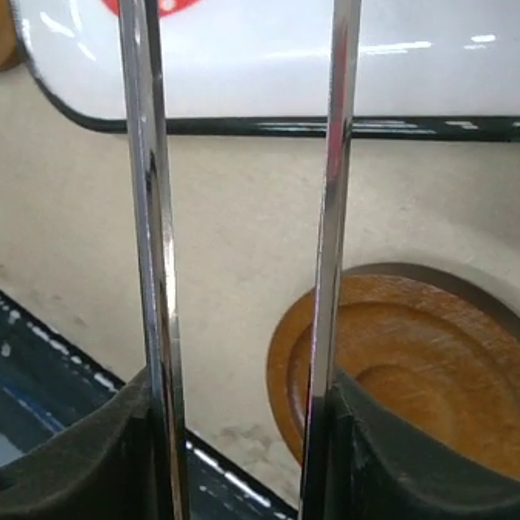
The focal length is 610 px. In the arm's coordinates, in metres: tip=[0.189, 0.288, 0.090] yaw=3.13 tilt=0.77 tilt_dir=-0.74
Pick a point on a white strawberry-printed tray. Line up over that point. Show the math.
White strawberry-printed tray: at (505, 22)
Spot straight below the gripper: (362, 284)
Offset right in the picture ~ 0.032 m
Offset up in the picture ~ 0.078 m
Picture right, in the arm's axes = (cos(yaw), sin(yaw)) = (cos(3.13), sin(3.13)) = (-1.000, 0.012)
Picture up, in the arm's axes = (-sin(yaw), cos(yaw)) = (-0.012, -1.000)
Move = offset right * picture right + offset up * picture up = 0.032 * (-1.000, 0.012) + 0.078 * (-0.012, -1.000) = (-0.033, -0.078) m
New position = tip + move = (0.189, 0.288) + (-0.033, -0.078) = (0.156, 0.210) m
Distance to move = sqrt((-0.033)**2 + (-0.078)**2) = 0.085 m
Already lined up (within 0.02 m)? 0.085 >= 0.02, so no
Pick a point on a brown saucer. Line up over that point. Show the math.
Brown saucer: at (426, 340)
Spot straight below the gripper: (362, 284)
Offset right in the picture ~ 0.022 m
Offset up in the picture ~ -0.016 m
Picture right, in the arm's axes = (cos(yaw), sin(yaw)) = (cos(3.13), sin(3.13)) = (-1.000, 0.012)
Picture up, in the arm's axes = (-sin(yaw), cos(yaw)) = (-0.012, -1.000)
Move = offset right * picture right + offset up * picture up = 0.022 * (-1.000, 0.012) + (-0.016) * (-0.012, -1.000) = (-0.022, 0.016) m
New position = tip + move = (0.189, 0.288) + (-0.022, 0.016) = (0.167, 0.304) m
Distance to move = sqrt((-0.022)**2 + 0.016**2) = 0.027 m
Already lined up (within 0.02 m)? 0.027 >= 0.02, so no
